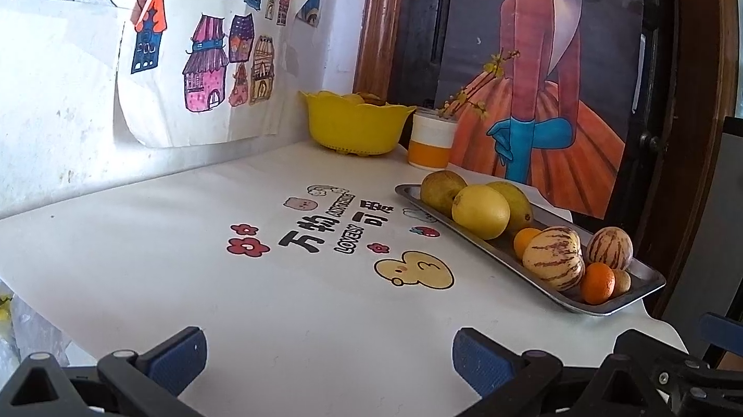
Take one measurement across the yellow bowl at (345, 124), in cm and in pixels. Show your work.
Physical span ≈ 16.1 cm
Opposite edges: (309, 119), (401, 130)
Span in pixels = √((401 - 309)² + (130 - 119)²) = 93 px
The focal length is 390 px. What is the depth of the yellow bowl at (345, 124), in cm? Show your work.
Distance = focal length · physical span / span in pixels = 390 · 16.1 / 93 = 67.5 cm
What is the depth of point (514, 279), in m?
0.288
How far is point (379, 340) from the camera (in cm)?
19.4
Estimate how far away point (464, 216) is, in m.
0.344
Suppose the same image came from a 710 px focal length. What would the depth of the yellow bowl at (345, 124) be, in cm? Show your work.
Distance = focal length · physical span / span in pixels = 710 · 16.1 / 93 = 122.9 cm
